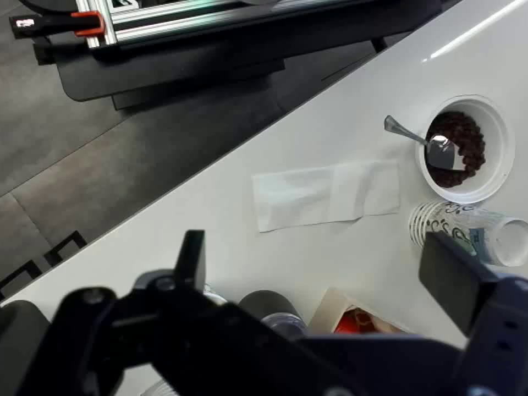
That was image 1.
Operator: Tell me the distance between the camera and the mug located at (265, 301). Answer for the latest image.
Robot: 0.542m
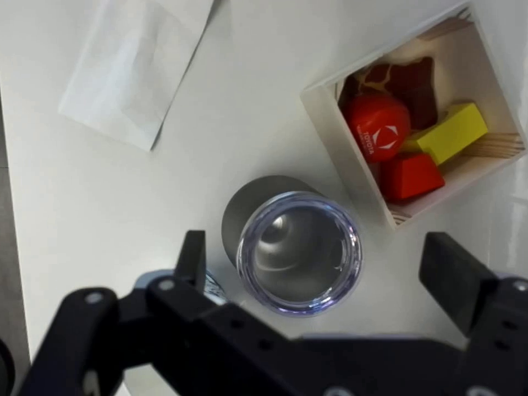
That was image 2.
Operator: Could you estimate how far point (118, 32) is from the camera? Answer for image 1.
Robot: 0.517m
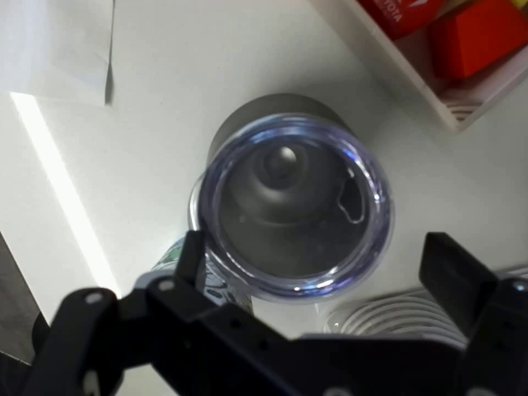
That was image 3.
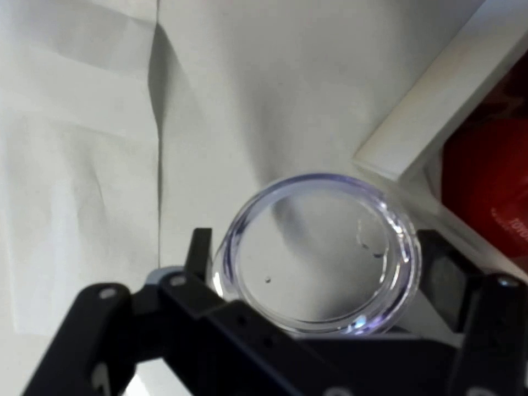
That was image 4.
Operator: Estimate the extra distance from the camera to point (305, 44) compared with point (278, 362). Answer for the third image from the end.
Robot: 0.283m
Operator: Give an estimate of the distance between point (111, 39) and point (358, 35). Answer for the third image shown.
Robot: 0.155m
